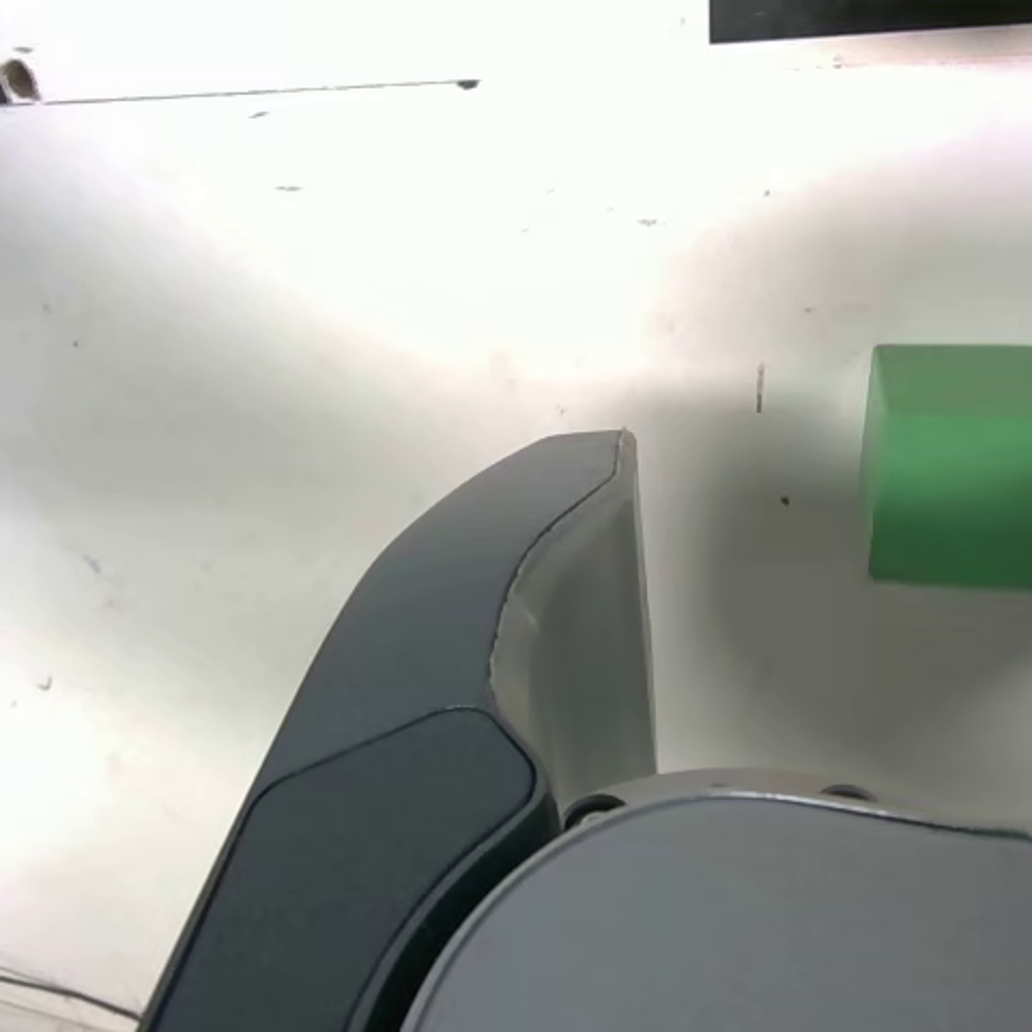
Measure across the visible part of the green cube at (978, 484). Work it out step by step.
Real size ≈ 5.5 cm
Opposite edges: (973, 588), (986, 345)
Size in the image = √((986 − 973)² + (588 − 345)²) = 243 px
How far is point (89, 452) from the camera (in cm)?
25.5
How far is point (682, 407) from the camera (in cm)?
21.3
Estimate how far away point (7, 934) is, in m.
0.44
